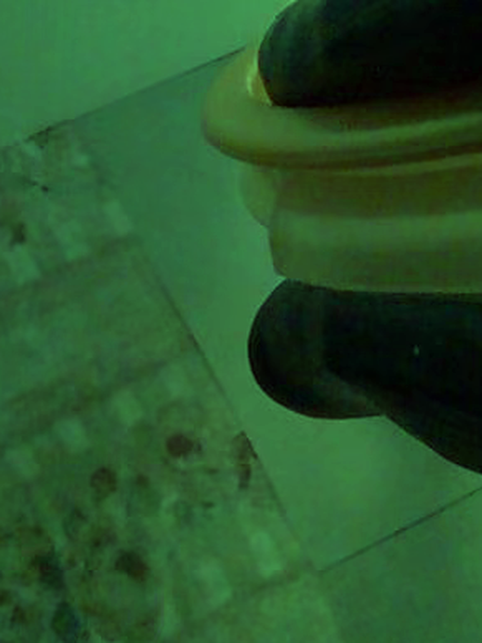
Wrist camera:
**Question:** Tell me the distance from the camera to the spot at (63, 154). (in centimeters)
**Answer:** Around 67.2cm

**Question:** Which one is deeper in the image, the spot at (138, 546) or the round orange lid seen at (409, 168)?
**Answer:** The spot at (138, 546)

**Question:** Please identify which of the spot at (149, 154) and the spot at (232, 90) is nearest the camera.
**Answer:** The spot at (232, 90)

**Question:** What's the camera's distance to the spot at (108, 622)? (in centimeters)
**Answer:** Around 64.5cm

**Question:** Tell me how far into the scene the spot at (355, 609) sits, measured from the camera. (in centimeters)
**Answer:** Around 65.6cm

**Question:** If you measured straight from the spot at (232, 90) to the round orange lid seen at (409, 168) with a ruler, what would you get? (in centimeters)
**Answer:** Around 3.6cm

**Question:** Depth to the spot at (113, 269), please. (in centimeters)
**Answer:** Around 66.7cm

